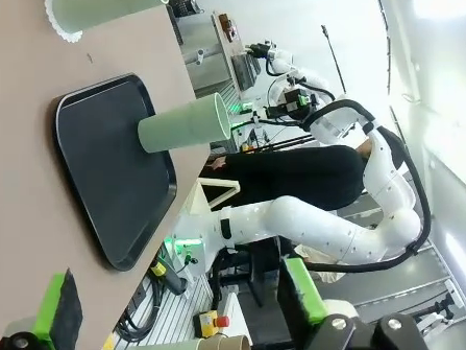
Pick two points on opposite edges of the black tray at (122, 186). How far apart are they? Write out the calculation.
Real size ≈ 26.0 cm
Edges: (90, 87), (145, 244)
Size in the image = sqrt((145 - 90)^2 + (244 - 87)^2) = 166 px
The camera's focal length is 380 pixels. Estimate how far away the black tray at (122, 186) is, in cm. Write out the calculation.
Distance = focal length * real size / size in the image = 380 * 26.0 / 166 = 59.5 cm
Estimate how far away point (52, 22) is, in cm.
50.4
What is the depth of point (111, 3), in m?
0.496
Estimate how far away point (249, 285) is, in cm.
317.0
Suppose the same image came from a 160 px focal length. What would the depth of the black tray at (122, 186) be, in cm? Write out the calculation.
Distance = focal length * real size / size in the image = 160 * 26.0 / 166 = 25.1 cm
